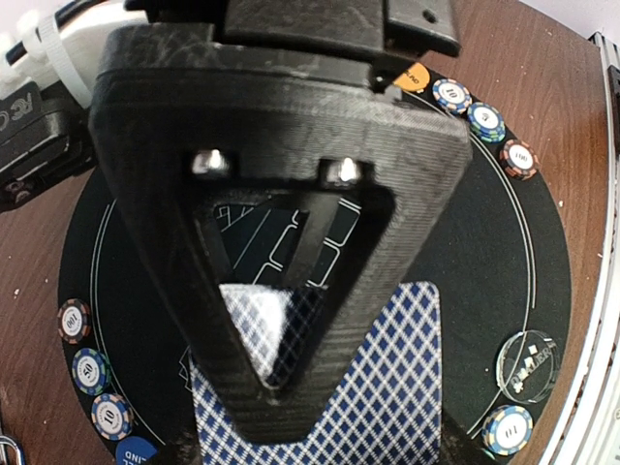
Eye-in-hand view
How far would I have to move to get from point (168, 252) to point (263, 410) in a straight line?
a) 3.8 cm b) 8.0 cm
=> a
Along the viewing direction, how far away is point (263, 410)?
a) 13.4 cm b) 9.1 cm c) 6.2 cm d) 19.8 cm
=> c
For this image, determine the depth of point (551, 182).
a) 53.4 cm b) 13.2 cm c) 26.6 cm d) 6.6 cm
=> c
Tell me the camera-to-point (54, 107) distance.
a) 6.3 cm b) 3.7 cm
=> a
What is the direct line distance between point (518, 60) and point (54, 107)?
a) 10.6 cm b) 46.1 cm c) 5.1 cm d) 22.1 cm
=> b
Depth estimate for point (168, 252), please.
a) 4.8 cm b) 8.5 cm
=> a
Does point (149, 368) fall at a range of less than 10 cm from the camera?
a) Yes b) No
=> b
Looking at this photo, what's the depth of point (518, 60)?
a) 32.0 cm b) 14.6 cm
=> a
